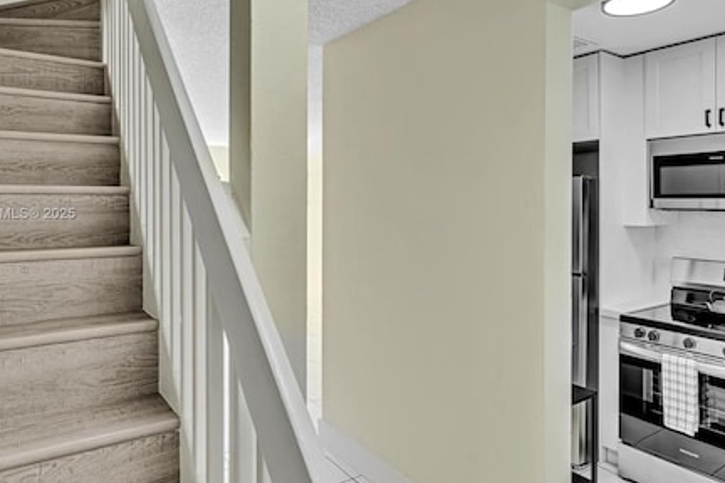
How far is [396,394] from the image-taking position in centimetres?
294

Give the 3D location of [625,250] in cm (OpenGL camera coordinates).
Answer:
(159, -5, -336)

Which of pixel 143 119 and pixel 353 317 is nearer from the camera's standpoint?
pixel 143 119

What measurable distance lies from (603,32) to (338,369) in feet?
7.88

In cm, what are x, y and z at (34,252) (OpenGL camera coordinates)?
(-90, -3, -164)

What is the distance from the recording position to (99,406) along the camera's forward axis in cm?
152

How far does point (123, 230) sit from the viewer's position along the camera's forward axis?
190 centimetres

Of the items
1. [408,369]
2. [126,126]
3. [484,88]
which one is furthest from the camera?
[408,369]

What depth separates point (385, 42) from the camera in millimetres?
2892

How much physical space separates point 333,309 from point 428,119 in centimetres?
136

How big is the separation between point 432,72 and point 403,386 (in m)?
1.54

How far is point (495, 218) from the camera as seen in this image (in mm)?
2297

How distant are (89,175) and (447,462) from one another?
190cm

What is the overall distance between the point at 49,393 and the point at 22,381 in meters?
0.07

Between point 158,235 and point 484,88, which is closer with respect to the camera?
point 158,235

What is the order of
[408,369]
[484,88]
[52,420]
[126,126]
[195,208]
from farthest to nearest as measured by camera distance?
[408,369] > [484,88] > [126,126] > [52,420] > [195,208]

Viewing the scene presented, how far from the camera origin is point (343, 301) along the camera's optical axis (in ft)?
11.0

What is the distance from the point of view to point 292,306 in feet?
4.13

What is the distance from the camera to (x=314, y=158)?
27.6ft

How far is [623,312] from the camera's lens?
3209 millimetres

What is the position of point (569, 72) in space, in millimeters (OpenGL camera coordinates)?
(781, 636, -2079)

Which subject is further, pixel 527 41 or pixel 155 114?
pixel 527 41

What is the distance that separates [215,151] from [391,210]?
5.33 meters
